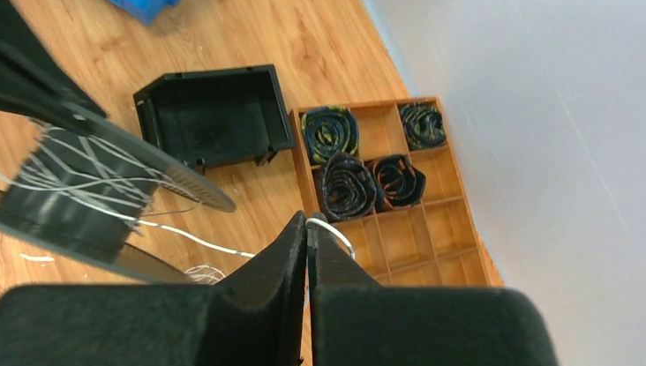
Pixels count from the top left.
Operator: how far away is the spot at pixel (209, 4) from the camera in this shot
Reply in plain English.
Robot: The distance from the camera to the spot at pixel (209, 4) is 22.7in.
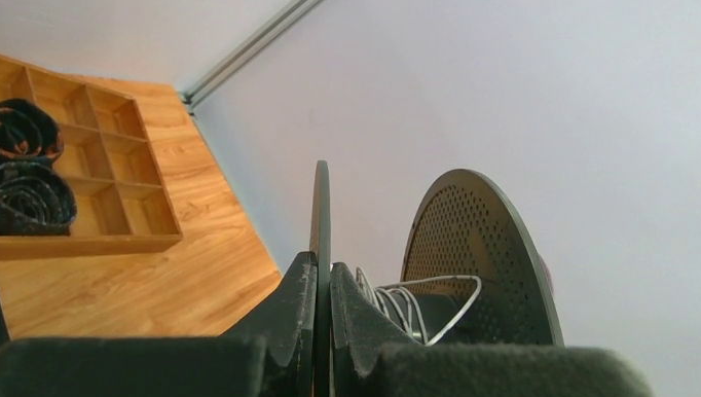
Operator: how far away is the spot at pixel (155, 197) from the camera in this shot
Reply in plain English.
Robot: The distance from the camera to the spot at pixel (155, 197) is 26.2in.
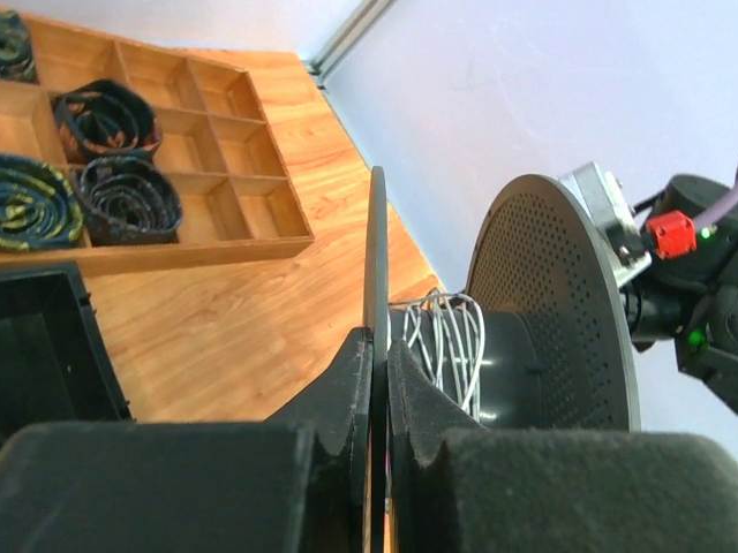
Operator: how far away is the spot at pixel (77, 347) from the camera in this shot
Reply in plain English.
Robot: The distance from the camera to the spot at pixel (77, 347) is 15.0in.
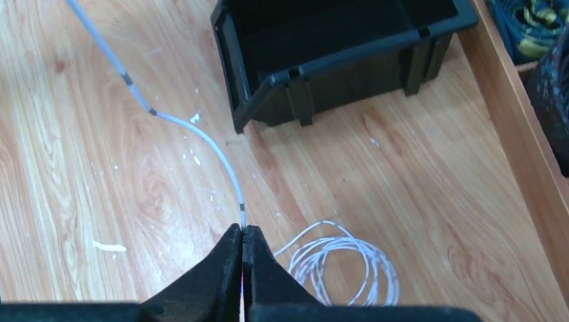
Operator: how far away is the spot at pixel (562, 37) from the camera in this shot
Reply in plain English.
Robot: The distance from the camera to the spot at pixel (562, 37) is 10.2in.
